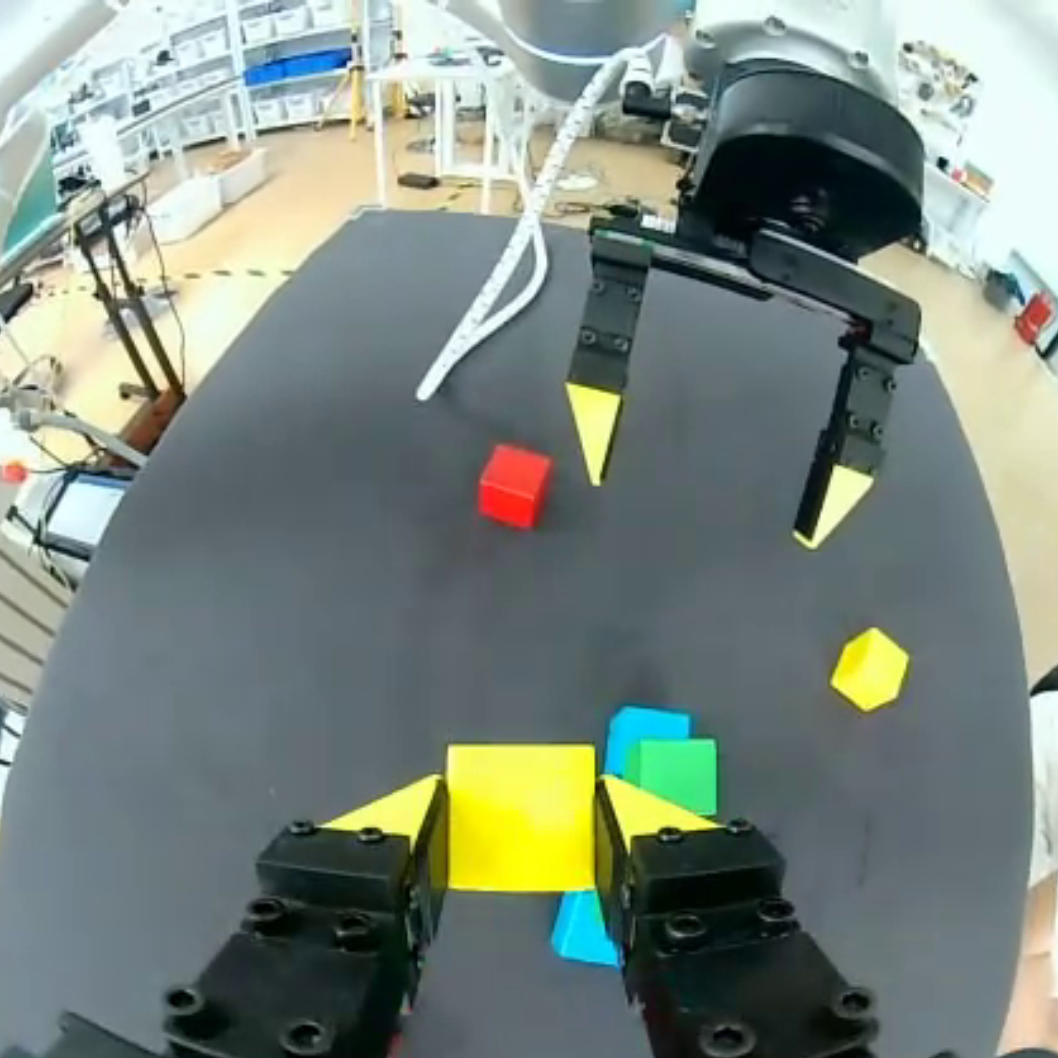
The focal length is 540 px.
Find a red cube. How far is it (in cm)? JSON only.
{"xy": [515, 479], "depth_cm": 27.5}
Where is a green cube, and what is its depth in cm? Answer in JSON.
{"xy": [672, 770], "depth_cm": 18.5}
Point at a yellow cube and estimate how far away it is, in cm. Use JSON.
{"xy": [869, 672], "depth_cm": 24.7}
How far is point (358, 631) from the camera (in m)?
0.260
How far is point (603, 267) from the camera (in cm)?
17.3
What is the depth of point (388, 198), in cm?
202.8
